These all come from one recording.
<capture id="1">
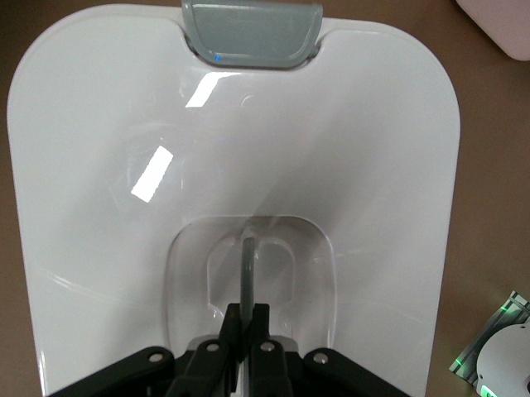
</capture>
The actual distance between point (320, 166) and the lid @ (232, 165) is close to 46 mm.
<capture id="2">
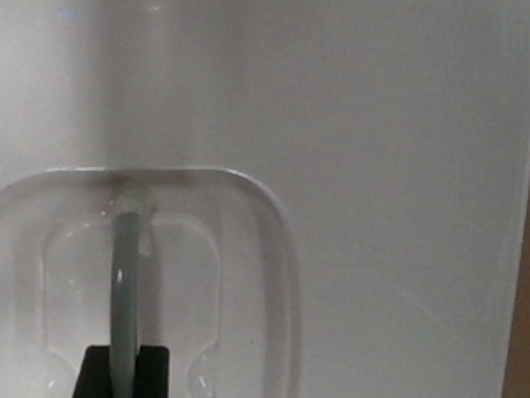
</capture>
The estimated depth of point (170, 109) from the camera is 179 mm.
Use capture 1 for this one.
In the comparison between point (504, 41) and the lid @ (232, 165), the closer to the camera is the lid @ (232, 165).
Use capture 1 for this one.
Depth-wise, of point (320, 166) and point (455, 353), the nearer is point (320, 166).
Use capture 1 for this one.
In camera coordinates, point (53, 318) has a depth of 166 mm.
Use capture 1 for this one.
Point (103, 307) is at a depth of 174 mm.
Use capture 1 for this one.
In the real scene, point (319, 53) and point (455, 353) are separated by 640 mm, point to point.
